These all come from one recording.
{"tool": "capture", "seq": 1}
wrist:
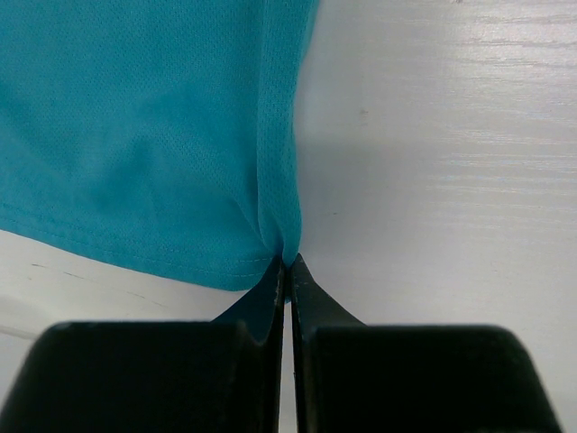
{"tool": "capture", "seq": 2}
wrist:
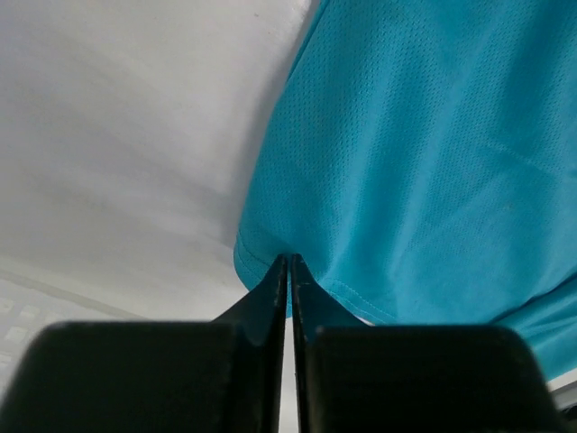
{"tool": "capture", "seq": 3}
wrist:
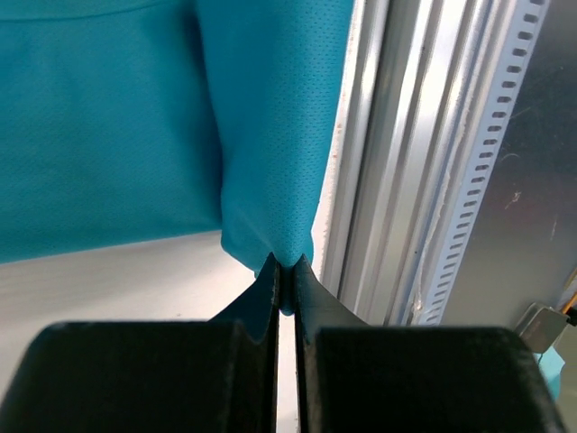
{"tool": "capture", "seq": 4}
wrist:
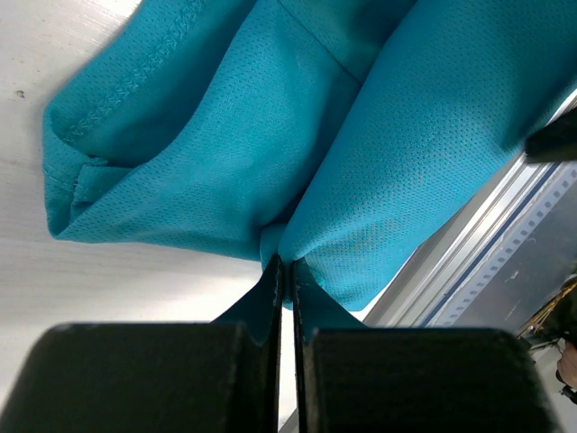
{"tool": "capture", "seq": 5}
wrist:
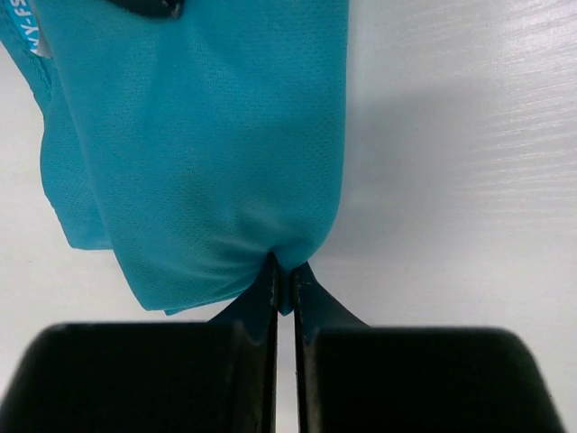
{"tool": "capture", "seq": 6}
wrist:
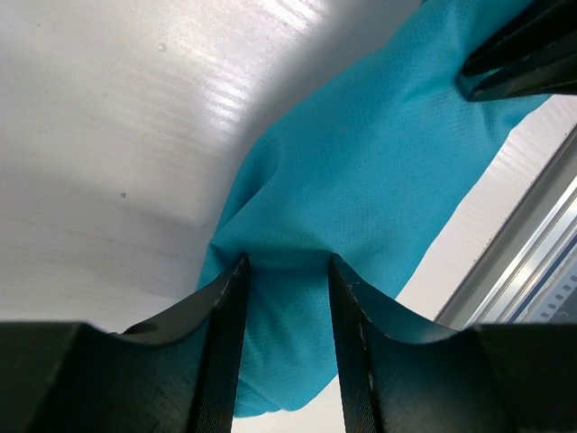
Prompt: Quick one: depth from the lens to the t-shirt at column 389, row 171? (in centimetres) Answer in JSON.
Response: {"answer_cm": 14.2}

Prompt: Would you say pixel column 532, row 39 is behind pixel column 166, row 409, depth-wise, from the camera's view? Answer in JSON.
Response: {"answer": true}

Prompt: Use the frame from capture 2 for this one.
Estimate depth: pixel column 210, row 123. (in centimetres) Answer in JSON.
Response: {"answer_cm": 13.5}

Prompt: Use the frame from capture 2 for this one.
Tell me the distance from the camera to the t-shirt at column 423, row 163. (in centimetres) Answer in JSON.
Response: {"answer_cm": 14.4}

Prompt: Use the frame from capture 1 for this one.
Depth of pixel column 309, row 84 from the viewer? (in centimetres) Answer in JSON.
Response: {"answer_cm": 12.8}

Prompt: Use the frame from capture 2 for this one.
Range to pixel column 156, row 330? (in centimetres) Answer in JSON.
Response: {"answer_cm": 3.5}

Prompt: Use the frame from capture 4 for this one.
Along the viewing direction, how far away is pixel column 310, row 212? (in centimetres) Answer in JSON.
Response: {"answer_cm": 13.1}

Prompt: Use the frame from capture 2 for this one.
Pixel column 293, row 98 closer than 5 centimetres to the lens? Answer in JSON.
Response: {"answer": false}

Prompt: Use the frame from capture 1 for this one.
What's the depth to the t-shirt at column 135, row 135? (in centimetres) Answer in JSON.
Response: {"answer_cm": 15.0}

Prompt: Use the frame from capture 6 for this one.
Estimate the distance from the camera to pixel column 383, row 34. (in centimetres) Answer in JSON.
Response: {"answer_cm": 14.5}

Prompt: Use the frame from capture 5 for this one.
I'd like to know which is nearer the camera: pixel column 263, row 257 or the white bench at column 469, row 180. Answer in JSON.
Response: {"answer": "white bench at column 469, row 180"}

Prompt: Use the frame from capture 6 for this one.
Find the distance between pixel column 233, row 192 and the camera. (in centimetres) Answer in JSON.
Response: {"answer_cm": 14.3}

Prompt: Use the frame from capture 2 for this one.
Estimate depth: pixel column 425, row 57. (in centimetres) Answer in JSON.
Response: {"answer_cm": 11.8}

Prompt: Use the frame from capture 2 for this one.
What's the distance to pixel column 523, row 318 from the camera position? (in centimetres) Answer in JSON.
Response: {"answer_cm": 23.4}

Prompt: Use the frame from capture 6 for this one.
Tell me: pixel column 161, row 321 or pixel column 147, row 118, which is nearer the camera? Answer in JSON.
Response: {"answer": "pixel column 161, row 321"}

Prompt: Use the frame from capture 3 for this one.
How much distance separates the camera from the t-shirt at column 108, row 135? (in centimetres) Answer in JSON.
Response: {"answer_cm": 15.0}

